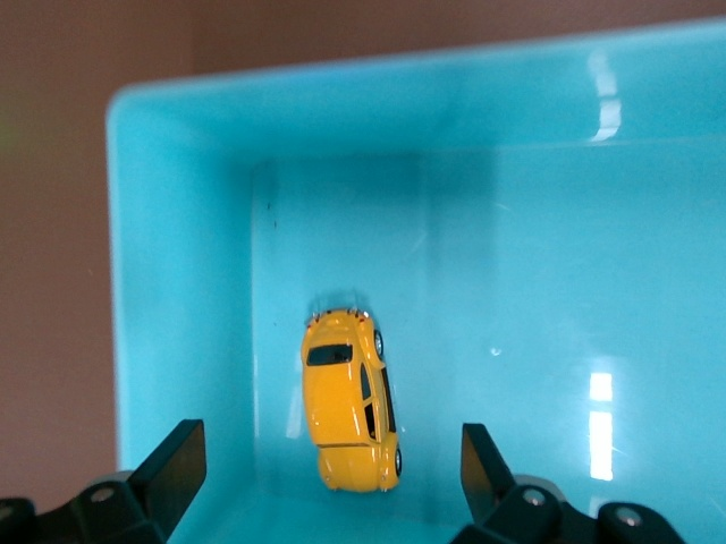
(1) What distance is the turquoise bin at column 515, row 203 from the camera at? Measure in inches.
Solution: about 9.1 in
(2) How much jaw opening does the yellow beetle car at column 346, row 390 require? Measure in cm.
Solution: about 4.8 cm
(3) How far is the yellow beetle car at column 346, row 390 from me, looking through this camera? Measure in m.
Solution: about 0.232 m
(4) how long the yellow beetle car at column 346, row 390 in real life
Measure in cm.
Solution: about 10.3 cm
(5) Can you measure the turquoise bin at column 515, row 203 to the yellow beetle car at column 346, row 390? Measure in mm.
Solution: about 133 mm
